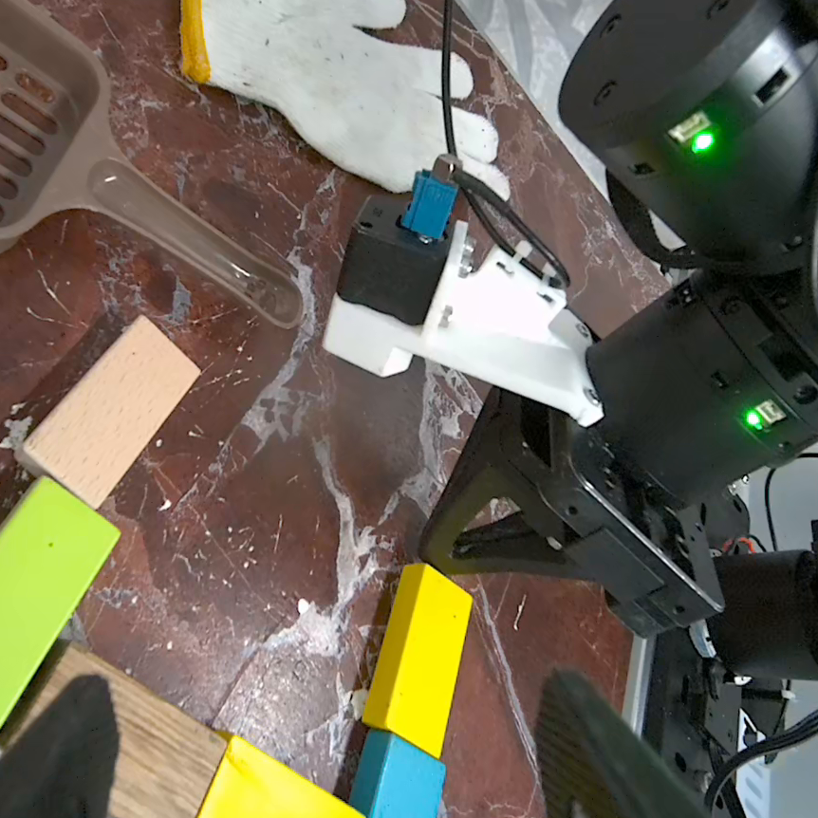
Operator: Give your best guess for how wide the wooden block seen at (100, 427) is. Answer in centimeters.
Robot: 2.9 cm
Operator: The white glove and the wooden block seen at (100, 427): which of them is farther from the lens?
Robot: the white glove
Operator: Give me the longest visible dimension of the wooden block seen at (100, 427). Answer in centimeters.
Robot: 5.7 cm
